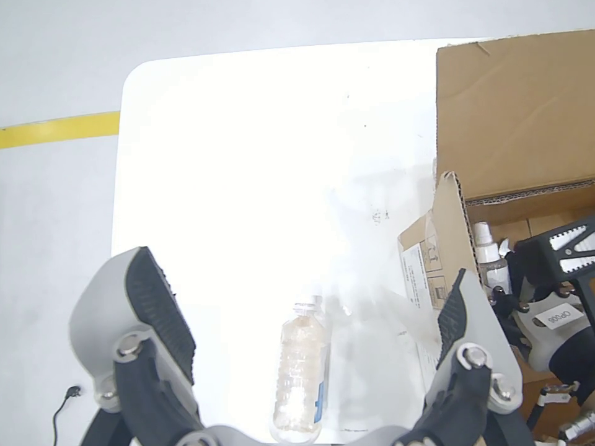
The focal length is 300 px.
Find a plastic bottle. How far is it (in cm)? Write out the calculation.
Location: (304, 339)
Opposite edges: (279, 367), (325, 371)
Size in the image = sqrt((325 - 279)^2 + (371 - 367)^2) = 46 px
Physical size ≈ 6.3 cm
Distance = focal length * physical size / size in the image = 300 * 6.3 / 46 = 41.1 cm
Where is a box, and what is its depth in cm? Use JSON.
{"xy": [555, 128], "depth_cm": 23.8}
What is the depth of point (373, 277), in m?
0.425
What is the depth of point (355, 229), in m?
0.437
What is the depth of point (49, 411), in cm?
104.9
